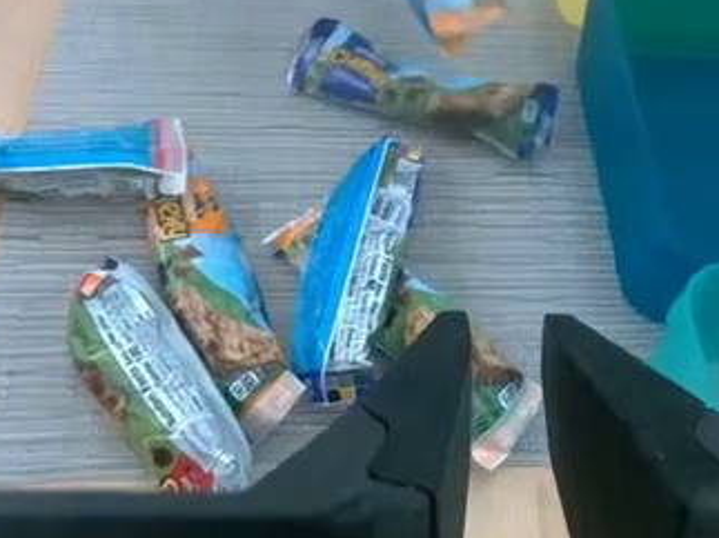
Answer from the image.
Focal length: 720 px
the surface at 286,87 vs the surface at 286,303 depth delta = 63 mm
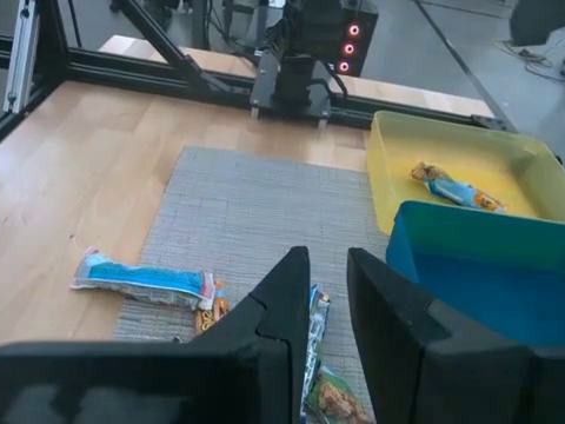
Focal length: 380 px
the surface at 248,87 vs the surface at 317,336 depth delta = 301 mm
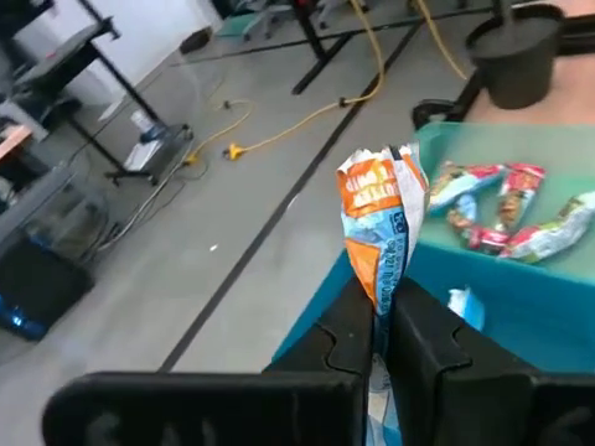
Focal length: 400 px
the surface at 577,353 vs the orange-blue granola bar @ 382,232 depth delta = 238 mm
